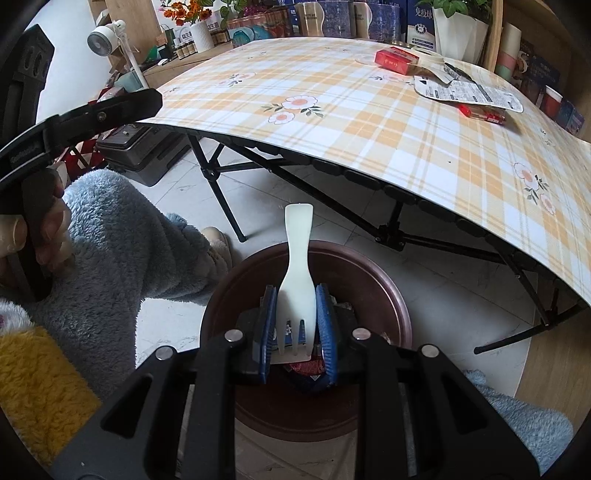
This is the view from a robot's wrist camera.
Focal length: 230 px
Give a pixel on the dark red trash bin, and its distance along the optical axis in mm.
(392, 292), 258 millimeters
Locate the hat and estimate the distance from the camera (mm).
I can't see the hat here.
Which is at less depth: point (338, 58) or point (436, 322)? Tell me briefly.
Of point (338, 58) and point (436, 322), the shallower in depth is point (338, 58).
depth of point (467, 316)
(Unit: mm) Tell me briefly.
Along the camera's viewing axis, point (467, 316) is 499 millimeters out.
